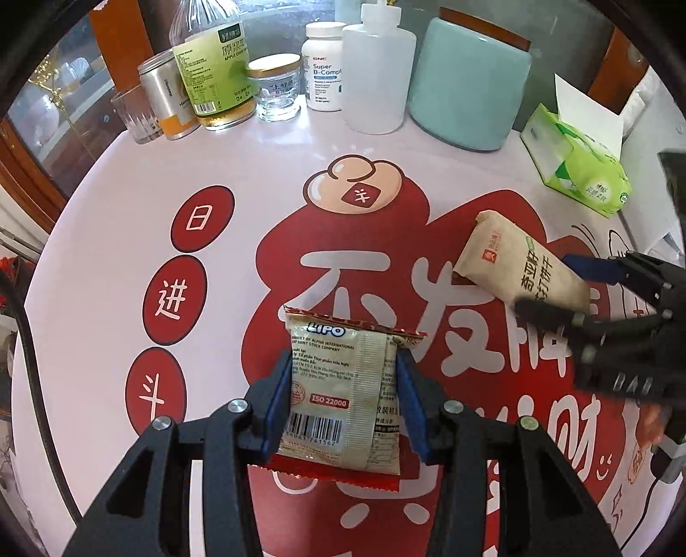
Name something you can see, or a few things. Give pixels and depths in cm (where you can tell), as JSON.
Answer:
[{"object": "vinegar bottle", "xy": [215, 69]}, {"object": "can", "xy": [165, 101], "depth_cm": 18.1}, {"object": "beige LIPO snack packet", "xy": [343, 394], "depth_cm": 10.3}, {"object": "teal canister", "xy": [470, 82], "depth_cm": 14.7}, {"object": "vitamin bottle", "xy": [324, 67], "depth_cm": 17.5}, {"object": "glass jar", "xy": [277, 88]}]

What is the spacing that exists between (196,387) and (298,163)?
18.0cm

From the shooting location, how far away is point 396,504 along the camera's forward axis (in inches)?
4.13

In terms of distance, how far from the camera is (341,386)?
0.105m

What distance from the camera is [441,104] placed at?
0.180 m

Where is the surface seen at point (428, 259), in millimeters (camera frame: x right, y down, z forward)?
(56, -19, 162)

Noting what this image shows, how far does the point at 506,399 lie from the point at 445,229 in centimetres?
12.0

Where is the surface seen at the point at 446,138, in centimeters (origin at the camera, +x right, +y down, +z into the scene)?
(10.0, -14.5, 20.7)

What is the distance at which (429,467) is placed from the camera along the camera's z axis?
11.3 cm

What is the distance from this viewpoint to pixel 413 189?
186 mm

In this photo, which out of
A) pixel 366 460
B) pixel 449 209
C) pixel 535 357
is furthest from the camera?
pixel 449 209

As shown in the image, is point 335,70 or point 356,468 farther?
point 335,70

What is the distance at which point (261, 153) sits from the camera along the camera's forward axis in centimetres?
20.3

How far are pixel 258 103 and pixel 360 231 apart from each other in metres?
0.193

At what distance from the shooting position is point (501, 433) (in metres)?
0.063

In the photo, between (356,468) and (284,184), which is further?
(284,184)

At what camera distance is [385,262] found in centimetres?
16.0

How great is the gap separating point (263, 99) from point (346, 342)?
0.253 meters
